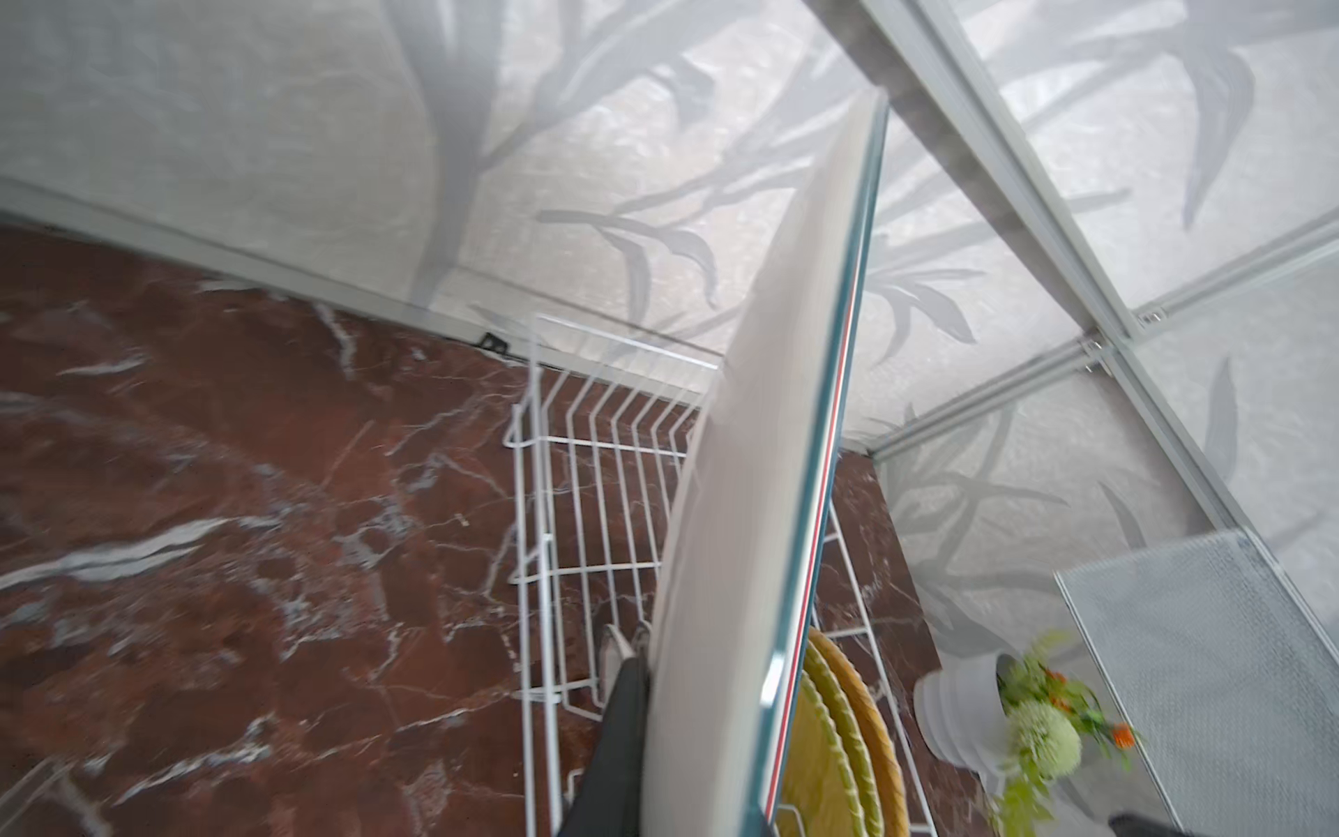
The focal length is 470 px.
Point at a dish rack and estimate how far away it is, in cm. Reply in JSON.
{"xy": [597, 440], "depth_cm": 48.3}
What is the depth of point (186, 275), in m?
0.328
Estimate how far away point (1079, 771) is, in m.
0.632
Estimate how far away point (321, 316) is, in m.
0.372
